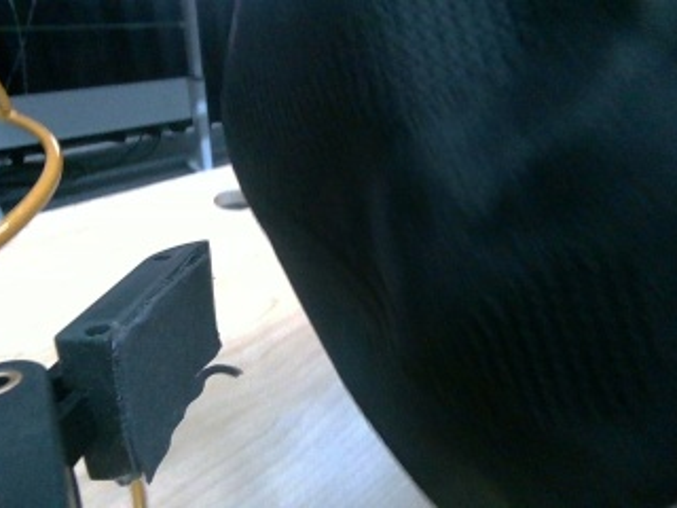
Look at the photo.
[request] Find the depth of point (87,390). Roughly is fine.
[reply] 0.07 meters.
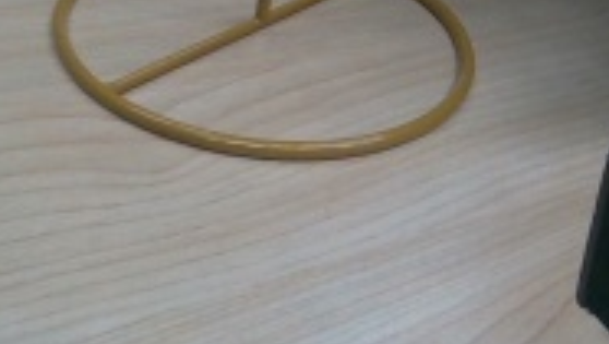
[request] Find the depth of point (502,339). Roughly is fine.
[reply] 0.18 meters.
